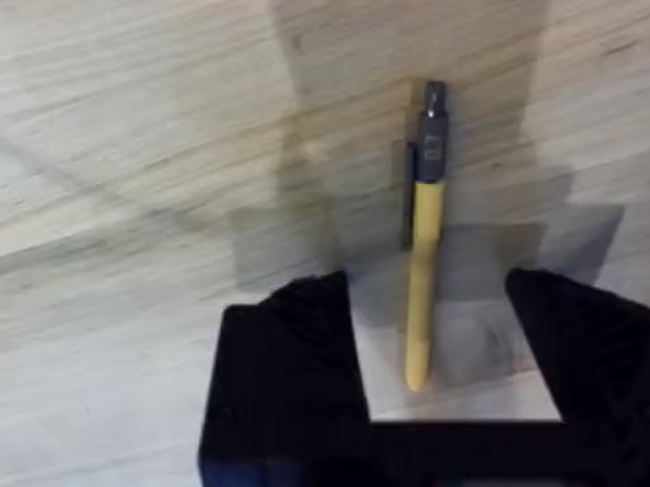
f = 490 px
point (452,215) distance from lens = 0.191 m
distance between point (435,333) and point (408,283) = 0.034 m
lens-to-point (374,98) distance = 0.164 m
